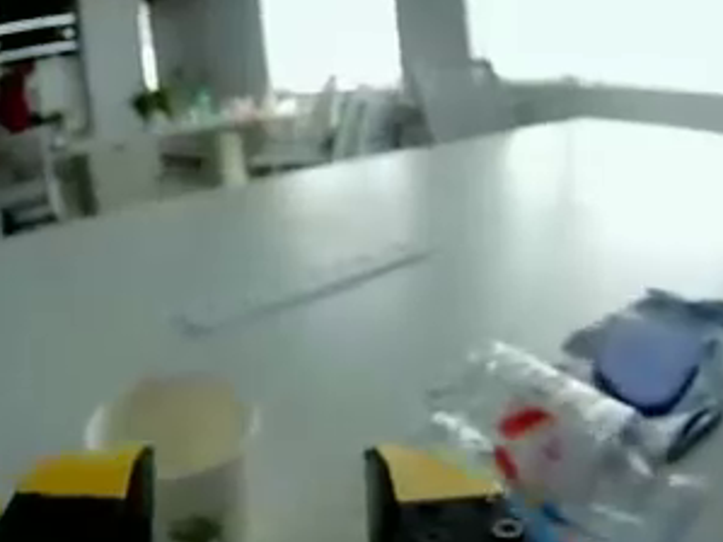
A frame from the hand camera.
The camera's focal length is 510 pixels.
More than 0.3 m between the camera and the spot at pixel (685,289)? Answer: yes
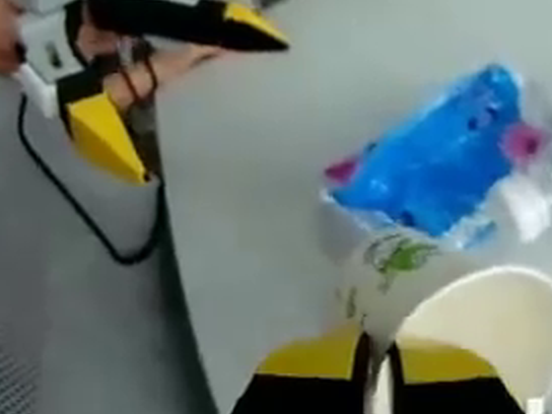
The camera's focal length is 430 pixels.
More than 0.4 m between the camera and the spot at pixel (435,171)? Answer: no
